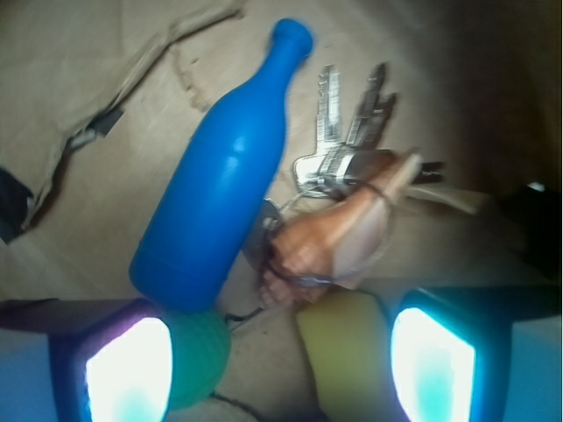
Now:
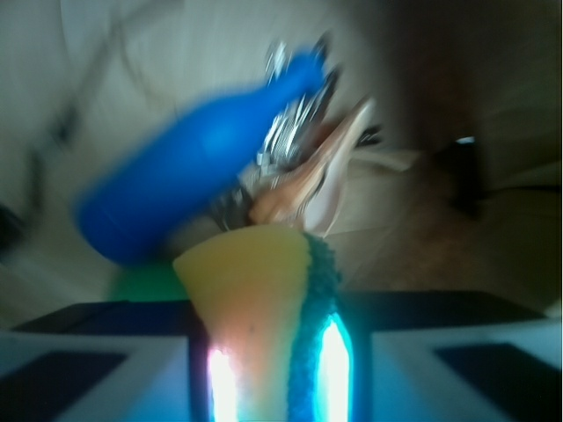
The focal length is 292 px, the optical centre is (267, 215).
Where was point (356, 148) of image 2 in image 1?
[413, 185]
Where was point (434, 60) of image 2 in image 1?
[503, 94]
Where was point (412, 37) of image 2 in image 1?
[478, 69]
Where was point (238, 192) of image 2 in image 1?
[275, 218]
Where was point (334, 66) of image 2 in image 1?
[391, 95]
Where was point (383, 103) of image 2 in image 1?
[442, 141]
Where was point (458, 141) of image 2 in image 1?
[530, 186]
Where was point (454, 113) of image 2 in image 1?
[524, 155]
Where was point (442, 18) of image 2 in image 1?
[513, 46]
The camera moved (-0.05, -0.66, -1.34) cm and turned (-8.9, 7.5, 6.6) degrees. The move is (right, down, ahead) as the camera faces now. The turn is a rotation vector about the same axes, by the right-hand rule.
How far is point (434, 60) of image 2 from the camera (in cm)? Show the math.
In image 1: (503, 94)
Lens distortion: too large to triangulate
Depth by eye ≈ 12.3 cm
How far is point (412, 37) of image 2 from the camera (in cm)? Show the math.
In image 1: (478, 69)
Lens distortion: too large to triangulate
Depth by eye ≈ 12.3 cm
